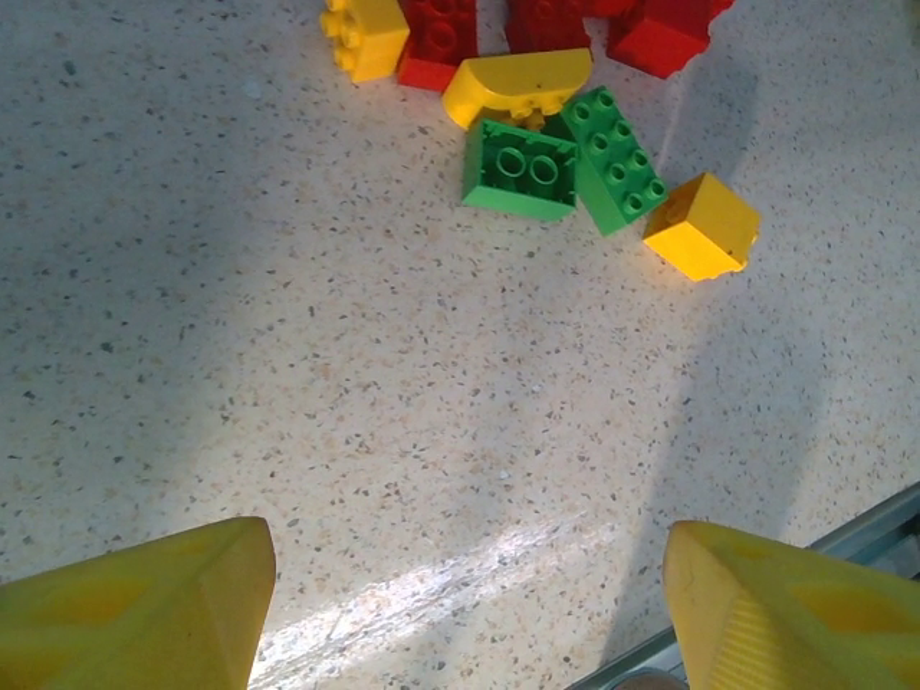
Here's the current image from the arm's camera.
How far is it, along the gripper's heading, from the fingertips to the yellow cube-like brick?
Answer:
19.2 cm.
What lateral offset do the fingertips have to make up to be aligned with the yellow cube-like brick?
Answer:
10.8 cm to the right.
